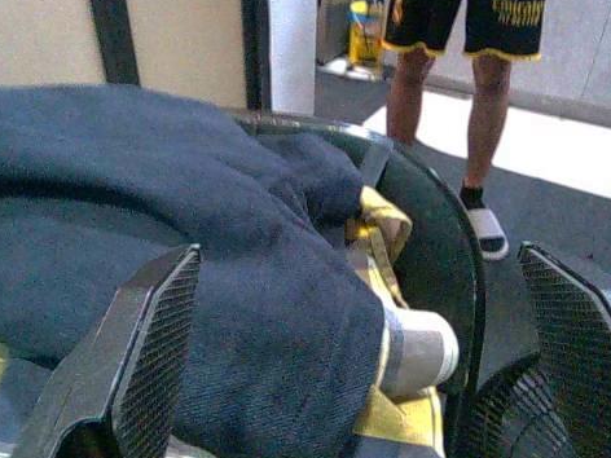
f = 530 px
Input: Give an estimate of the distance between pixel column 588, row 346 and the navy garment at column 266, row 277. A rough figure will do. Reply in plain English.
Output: Around 13 centimeters, point to point.
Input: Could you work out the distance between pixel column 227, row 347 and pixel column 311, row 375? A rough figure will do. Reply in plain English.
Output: ~3 centimeters
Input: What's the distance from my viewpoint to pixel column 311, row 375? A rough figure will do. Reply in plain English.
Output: It's about 19 centimeters away.
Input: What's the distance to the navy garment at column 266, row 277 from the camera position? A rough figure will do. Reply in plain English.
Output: Looks like 20 centimeters.
